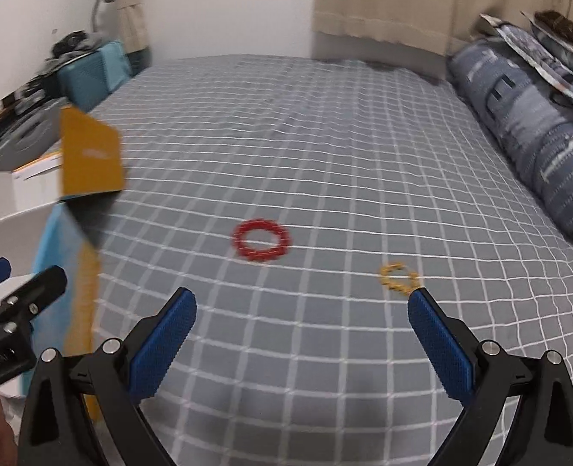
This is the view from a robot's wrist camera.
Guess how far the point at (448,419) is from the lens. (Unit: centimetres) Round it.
18 centimeters
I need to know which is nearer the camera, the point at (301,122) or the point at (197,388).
the point at (197,388)
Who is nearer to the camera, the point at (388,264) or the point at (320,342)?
the point at (320,342)
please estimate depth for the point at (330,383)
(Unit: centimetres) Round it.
23 centimeters
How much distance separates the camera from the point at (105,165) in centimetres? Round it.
36 centimeters
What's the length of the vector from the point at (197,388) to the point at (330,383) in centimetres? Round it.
13 centimeters
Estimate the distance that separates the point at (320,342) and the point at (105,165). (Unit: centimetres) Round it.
43 centimeters
